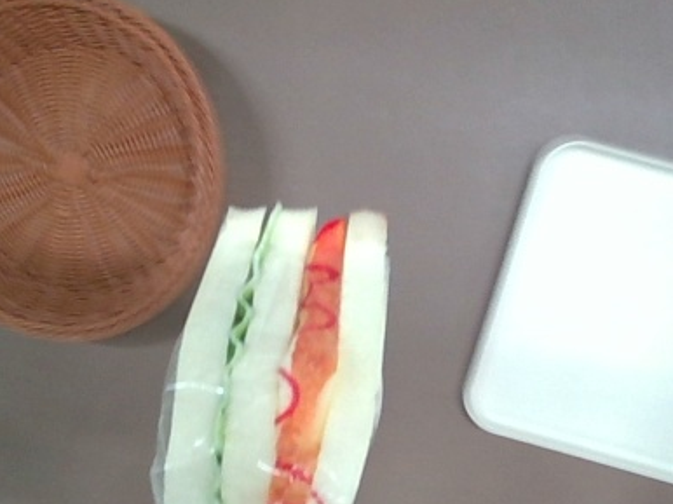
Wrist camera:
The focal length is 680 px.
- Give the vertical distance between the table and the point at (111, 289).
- 25 mm
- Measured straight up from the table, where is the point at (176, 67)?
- 55 mm
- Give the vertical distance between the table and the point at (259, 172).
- 0 mm
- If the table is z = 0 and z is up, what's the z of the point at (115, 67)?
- 19 mm
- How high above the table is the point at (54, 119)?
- 17 mm
